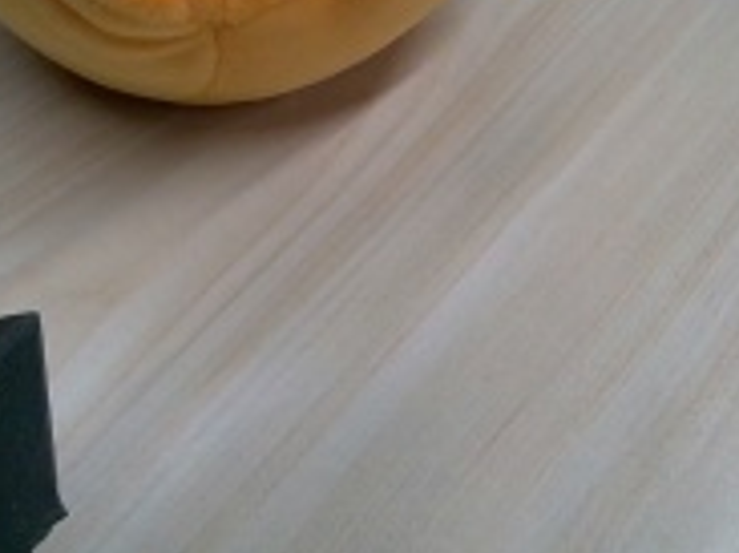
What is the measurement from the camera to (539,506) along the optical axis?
0.15 metres

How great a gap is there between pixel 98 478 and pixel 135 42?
8.5 cm

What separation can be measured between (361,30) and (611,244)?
70mm

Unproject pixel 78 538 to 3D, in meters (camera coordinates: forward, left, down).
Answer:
(0.140, 0.047, 0.042)

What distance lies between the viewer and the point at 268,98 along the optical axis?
0.21 meters

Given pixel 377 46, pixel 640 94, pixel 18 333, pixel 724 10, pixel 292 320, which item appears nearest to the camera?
pixel 18 333

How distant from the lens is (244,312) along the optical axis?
171 millimetres

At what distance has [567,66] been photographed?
0.23 m

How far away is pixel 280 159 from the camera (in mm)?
199

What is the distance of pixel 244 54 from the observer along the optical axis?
18.0 centimetres

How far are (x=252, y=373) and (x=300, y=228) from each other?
0.124ft

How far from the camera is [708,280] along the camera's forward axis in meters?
0.19

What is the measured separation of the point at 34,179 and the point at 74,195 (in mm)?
10

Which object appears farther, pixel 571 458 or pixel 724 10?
pixel 724 10

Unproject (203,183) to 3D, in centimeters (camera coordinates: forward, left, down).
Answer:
(19.2, 3.6, -2.0)

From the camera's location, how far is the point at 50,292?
17.0cm

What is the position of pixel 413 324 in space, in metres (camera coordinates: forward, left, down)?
(0.172, -0.009, 0.010)

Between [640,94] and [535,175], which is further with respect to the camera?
[640,94]

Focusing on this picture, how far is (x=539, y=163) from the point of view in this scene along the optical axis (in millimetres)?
205

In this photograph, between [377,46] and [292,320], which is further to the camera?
[377,46]

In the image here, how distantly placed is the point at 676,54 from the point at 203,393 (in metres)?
0.16

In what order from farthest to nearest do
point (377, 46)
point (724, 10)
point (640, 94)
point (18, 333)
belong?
point (724, 10)
point (640, 94)
point (377, 46)
point (18, 333)
